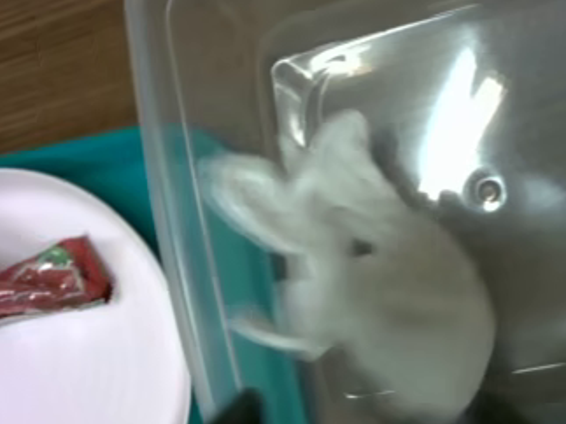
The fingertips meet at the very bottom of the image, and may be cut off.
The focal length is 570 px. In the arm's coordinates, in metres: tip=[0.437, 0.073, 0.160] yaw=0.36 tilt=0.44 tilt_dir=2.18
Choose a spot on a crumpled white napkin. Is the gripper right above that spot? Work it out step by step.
Crumpled white napkin: pixel (381, 293)
Where the gripper would land: (406, 297)
Offset right in the image: about -0.010 m
Offset up in the image: about 0.002 m
Image right, in the arm's axes = (cos(yaw), sin(yaw)) = (cos(0.36), sin(0.36)) = (0.936, 0.352)
Image up, in the arm's axes = (-sin(yaw), cos(yaw)) = (-0.352, 0.936)
Move = offset right * image right + offset up * image up = -0.010 * (0.936, 0.352) + 0.002 * (-0.352, 0.936) = (-0.010, -0.002) m
Goal = tip + move = (0.437, 0.073) + (-0.010, -0.002) = (0.427, 0.071) m
Length of the move = sqrt((-0.010)^2 + (-0.002)^2) = 0.010 m
Lined up (within 0.02 m)? 0.010 < 0.02, so yes
